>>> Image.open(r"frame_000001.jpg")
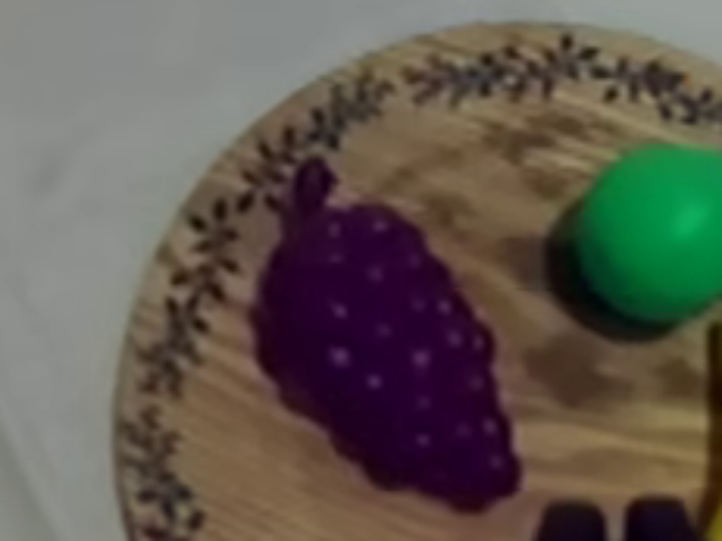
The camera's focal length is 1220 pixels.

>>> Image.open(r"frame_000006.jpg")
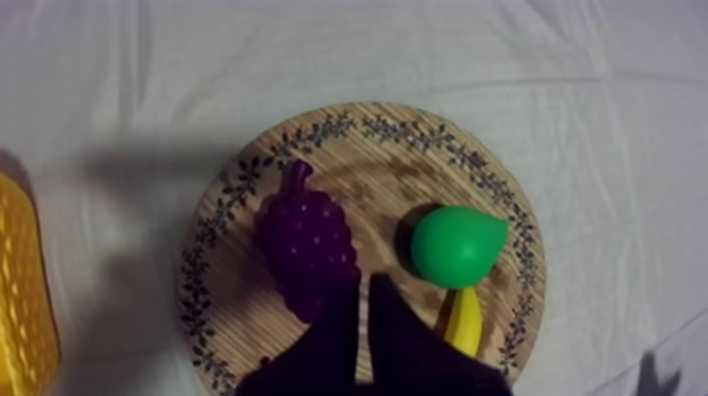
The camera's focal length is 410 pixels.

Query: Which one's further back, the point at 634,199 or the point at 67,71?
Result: The more distant is the point at 634,199.
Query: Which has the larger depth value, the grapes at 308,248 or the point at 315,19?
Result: The point at 315,19 is further away.
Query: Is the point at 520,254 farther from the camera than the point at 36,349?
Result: Yes.
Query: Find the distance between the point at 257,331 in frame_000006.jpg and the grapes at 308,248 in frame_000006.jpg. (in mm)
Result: The distance is about 95 mm.
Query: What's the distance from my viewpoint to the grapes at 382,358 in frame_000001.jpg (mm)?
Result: I'd say 410 mm.
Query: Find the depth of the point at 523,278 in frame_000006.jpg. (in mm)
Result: That's 355 mm.
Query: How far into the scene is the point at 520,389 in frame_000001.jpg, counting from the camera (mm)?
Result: It's roughly 453 mm from the lens.
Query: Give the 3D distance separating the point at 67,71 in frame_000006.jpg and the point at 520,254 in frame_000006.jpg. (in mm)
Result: It's about 458 mm.
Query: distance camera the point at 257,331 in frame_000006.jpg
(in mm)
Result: 315 mm.
